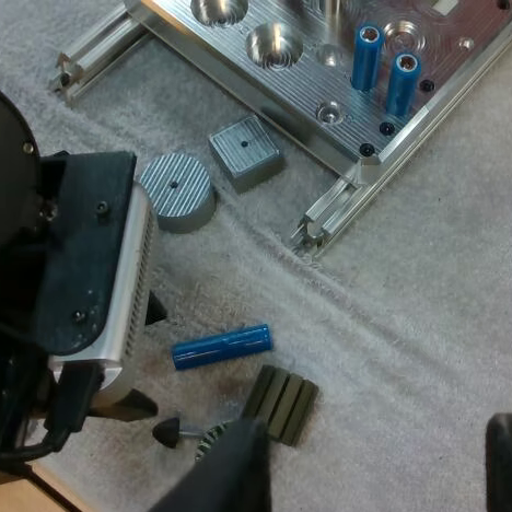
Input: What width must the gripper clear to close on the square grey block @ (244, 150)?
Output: Best guess: 4.1 cm.
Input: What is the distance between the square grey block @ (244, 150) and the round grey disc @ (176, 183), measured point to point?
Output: 5.3 cm
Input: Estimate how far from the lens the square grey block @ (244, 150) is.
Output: Looks like 47.9 cm.
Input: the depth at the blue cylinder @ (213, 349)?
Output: Its depth is about 44.3 cm.
